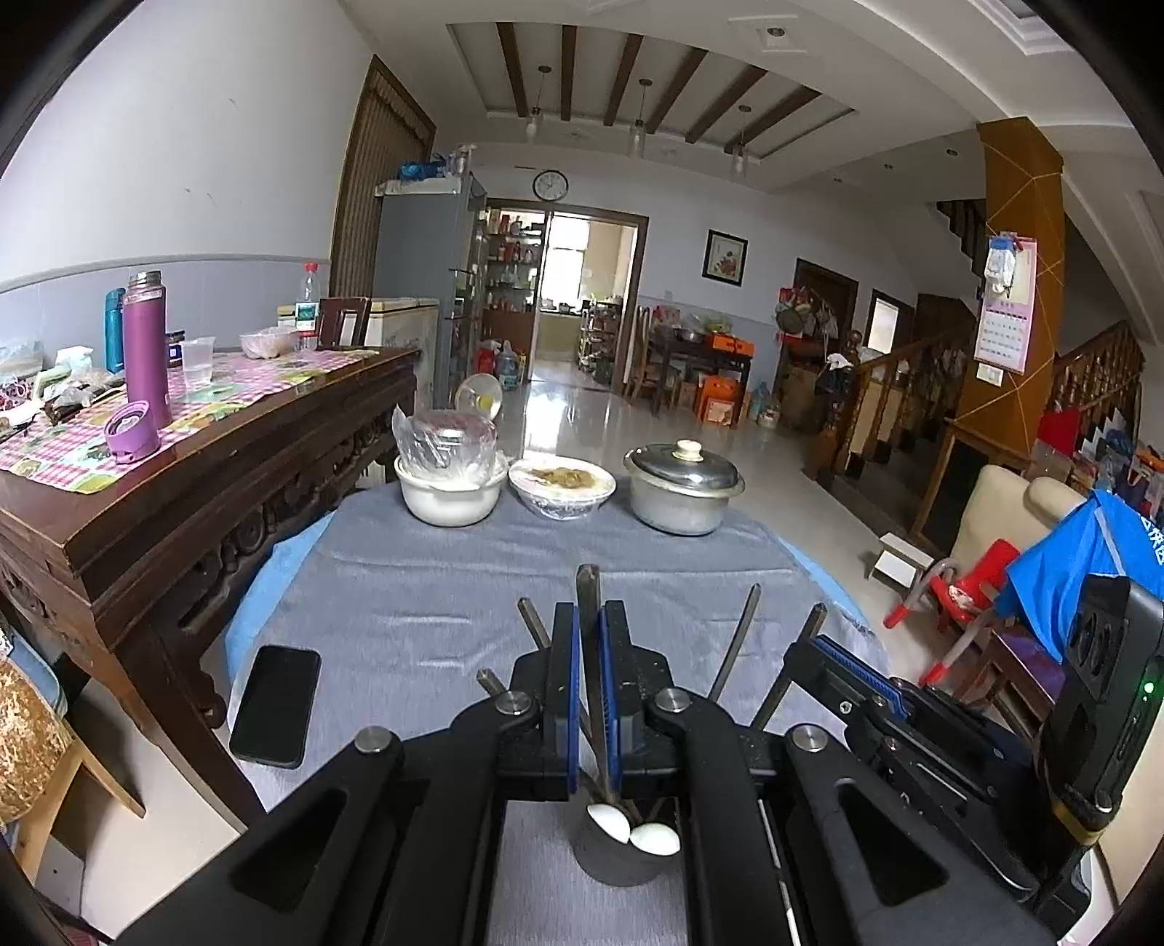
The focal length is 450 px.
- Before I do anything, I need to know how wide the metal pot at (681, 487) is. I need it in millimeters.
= 196
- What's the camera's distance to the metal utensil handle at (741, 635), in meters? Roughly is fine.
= 0.26
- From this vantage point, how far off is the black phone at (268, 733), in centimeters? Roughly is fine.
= 28
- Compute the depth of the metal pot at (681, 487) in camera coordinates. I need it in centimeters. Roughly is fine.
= 69
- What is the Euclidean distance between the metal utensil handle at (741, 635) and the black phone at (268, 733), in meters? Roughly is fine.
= 0.40
